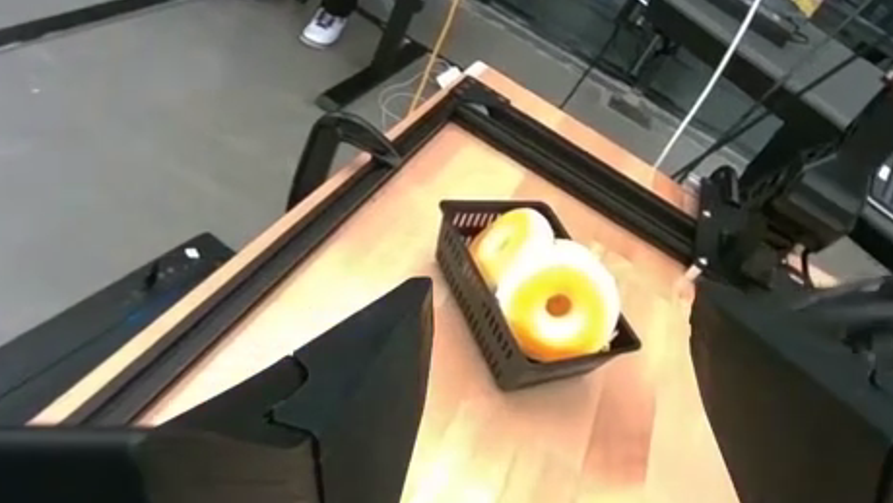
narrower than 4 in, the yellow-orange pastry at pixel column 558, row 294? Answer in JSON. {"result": true}
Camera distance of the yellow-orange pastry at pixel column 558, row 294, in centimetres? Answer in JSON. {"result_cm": 44.1}
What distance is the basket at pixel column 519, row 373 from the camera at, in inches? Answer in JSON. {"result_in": 17.0}
